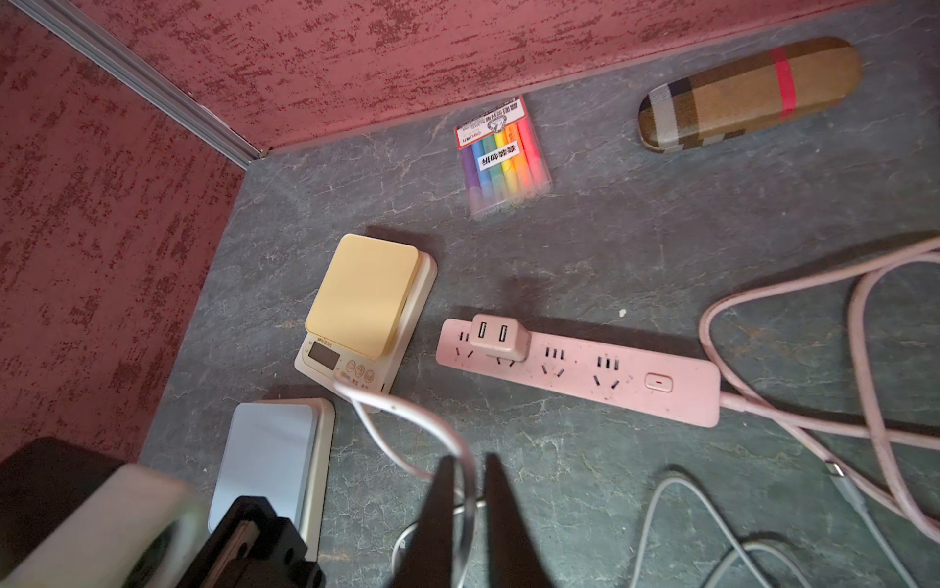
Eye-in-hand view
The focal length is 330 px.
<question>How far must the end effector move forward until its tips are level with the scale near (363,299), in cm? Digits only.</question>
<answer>27.1</answer>
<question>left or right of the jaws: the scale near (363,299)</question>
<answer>left</answer>
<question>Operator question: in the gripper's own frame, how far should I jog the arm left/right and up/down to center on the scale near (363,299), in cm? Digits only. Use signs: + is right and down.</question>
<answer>[-11.9, 9.2]</answer>
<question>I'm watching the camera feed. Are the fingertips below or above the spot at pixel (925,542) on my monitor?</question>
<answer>above</answer>
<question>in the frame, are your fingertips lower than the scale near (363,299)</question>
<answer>yes</answer>
